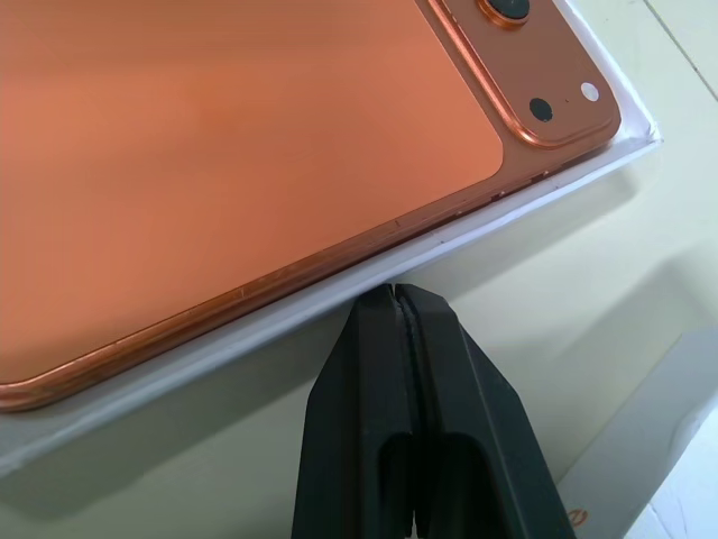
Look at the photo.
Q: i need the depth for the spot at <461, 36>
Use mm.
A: 111 millimetres.
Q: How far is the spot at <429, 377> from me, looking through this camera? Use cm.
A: 6.5 centimetres.
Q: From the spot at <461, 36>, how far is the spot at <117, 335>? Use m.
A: 0.104 metres.
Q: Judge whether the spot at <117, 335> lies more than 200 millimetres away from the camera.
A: No.
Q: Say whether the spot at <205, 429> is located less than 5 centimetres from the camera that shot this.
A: No.
